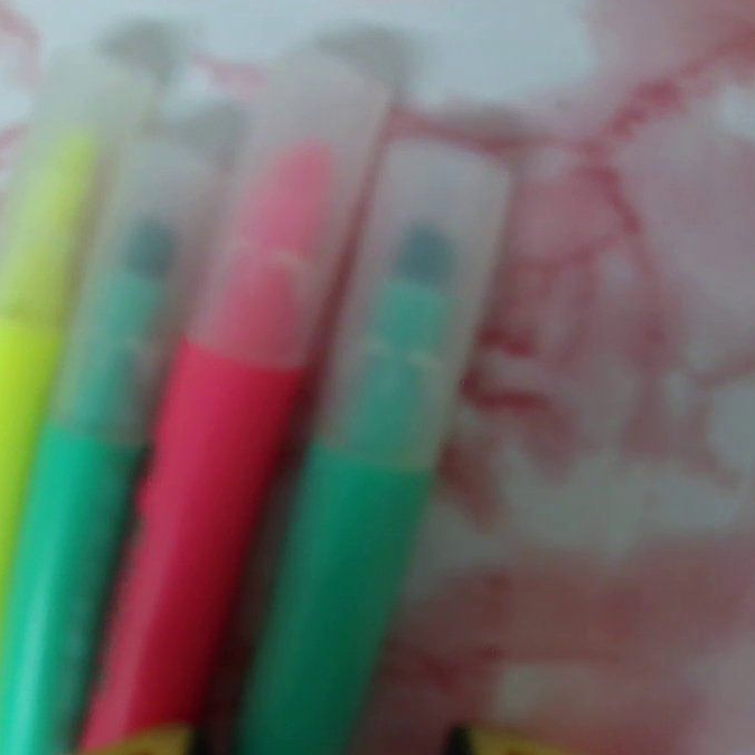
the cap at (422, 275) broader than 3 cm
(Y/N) N
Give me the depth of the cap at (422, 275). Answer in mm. I'd say 86 mm.
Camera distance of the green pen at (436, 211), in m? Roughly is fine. Looks like 0.09 m.
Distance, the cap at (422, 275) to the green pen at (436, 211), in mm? The distance is about 8 mm.
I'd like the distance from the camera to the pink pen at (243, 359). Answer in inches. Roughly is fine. Approximately 3 in.
